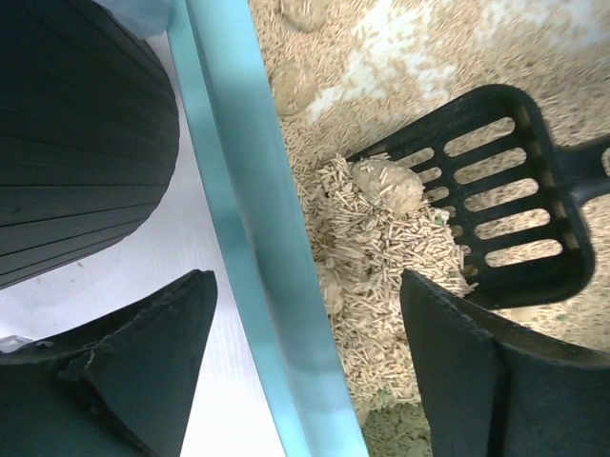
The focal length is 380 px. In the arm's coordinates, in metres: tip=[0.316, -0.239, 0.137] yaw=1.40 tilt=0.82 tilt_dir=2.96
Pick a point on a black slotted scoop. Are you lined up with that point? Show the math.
Black slotted scoop: pixel (568, 175)
Where the gripper would land if lowered straight down: (305, 277)
Offset right in the image ≈ 0.111 m
Offset up in the image ≈ 0.041 m
Image right, in the arm's axes = (cos(yaw), sin(yaw)) = (cos(1.40), sin(1.40)) = (0.170, 0.985)
Image up, in the arm's axes = (-sin(yaw), cos(yaw)) = (-0.985, 0.170)
Move = offset right × image right + offset up × image up = 0.111 × (0.170, 0.985) + 0.041 × (-0.985, 0.170) = (-0.022, 0.116) m
New position = tip + move = (0.316, -0.239) + (-0.022, 0.116) = (0.294, -0.123) m
Length of the move = √((-0.022)² + 0.116²) = 0.118 m
Lined up (within 0.02 m)? 0.118 ≥ 0.02, so no
